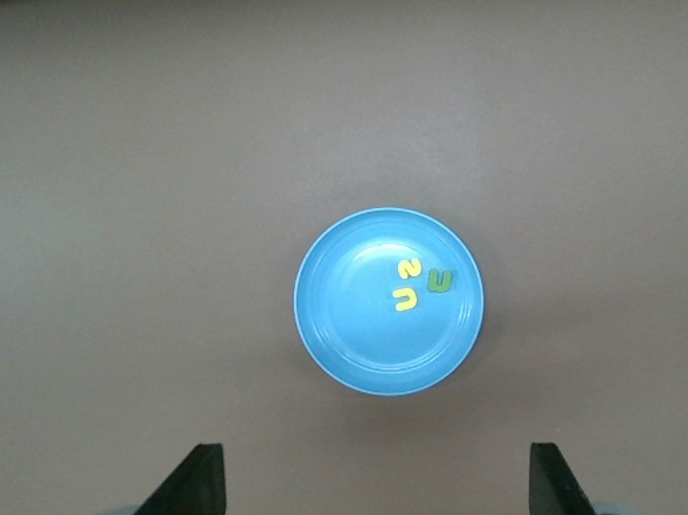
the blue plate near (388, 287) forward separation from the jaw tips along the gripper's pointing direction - 0.395 meters
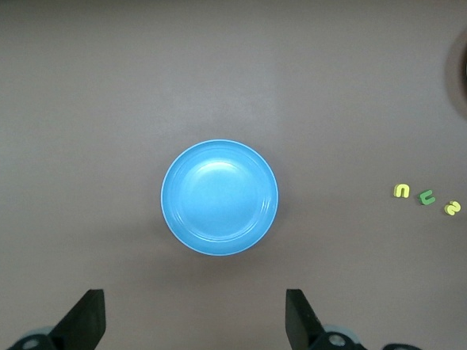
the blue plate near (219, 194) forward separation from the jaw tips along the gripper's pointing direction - 0.374 meters
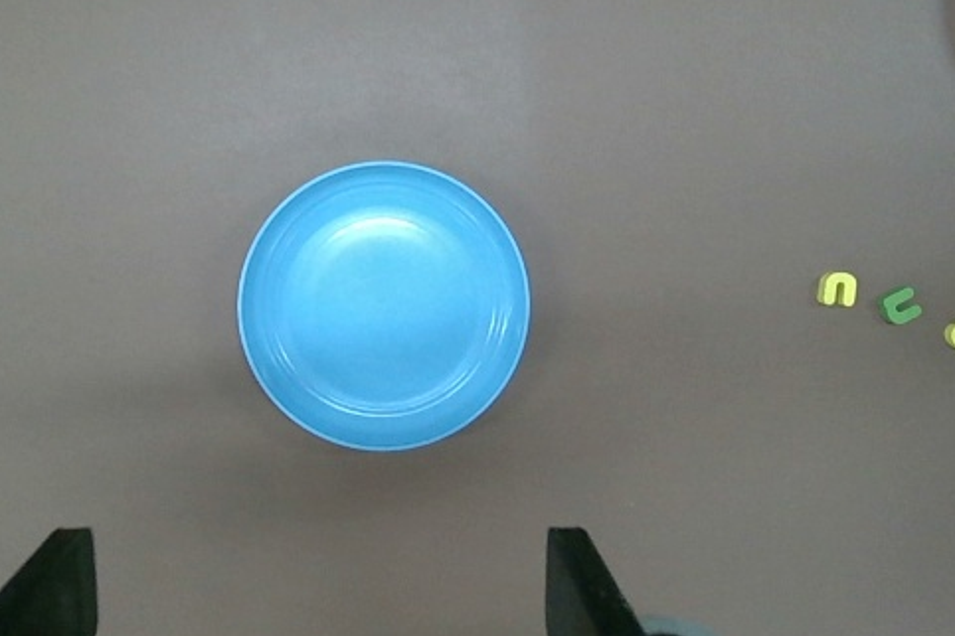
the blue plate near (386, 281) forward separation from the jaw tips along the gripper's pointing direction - 0.375 meters
